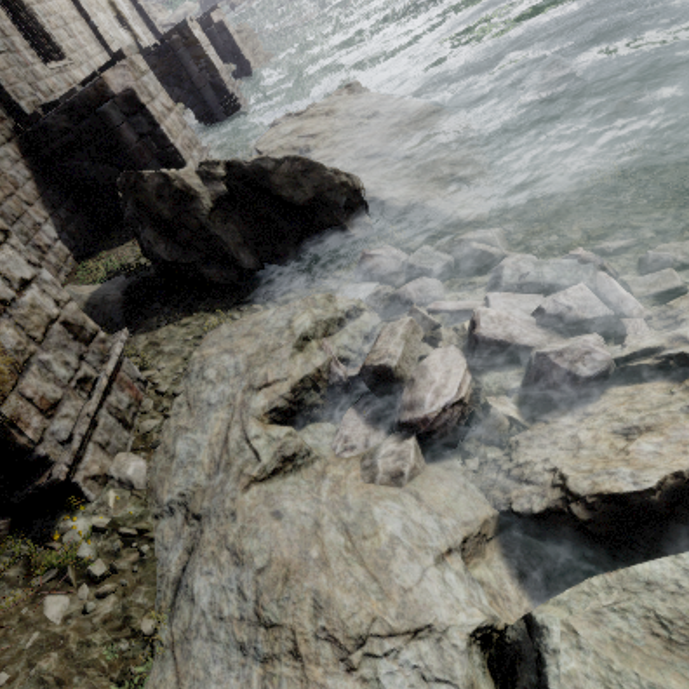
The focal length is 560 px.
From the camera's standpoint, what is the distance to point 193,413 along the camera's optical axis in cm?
629

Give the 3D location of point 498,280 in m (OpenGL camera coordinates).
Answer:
(1.69, 0.74, -6.55)

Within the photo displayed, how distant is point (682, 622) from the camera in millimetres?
3015

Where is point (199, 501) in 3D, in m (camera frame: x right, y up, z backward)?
(-1.40, -1.48, -5.24)

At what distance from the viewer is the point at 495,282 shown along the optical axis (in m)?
6.59

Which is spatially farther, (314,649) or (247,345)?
(247,345)

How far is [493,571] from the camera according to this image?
165 inches

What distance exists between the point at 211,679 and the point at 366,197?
24.6 ft

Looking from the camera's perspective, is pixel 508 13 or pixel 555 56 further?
pixel 508 13

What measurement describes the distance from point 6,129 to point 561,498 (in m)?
12.7

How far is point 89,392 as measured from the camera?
591cm

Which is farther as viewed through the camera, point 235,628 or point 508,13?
point 508,13

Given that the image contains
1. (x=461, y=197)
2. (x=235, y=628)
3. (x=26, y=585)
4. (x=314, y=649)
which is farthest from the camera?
(x=461, y=197)

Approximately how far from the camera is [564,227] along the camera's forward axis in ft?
25.1

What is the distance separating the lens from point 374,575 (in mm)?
3923

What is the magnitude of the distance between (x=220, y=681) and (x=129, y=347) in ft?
16.4

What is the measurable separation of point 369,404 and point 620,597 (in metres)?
3.01

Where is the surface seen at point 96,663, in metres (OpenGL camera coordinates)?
(-1.90, -2.42, -4.20)

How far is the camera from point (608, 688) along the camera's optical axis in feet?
9.82

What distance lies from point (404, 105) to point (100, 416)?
902 cm

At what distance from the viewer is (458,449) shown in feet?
17.6

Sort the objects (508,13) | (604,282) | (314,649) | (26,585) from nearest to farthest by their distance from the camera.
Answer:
(314,649), (26,585), (604,282), (508,13)

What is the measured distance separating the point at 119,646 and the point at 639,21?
1472 cm
